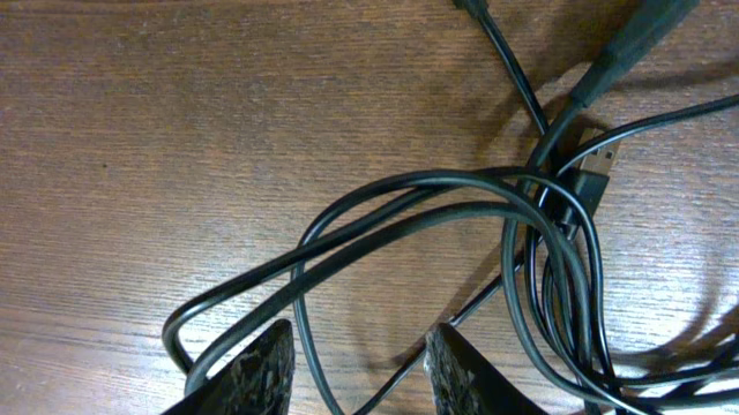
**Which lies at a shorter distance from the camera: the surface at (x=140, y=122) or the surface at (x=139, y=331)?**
surface at (x=140, y=122)

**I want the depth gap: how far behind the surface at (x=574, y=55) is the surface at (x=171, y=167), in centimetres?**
4.4

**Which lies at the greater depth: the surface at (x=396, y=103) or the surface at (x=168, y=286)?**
surface at (x=168, y=286)

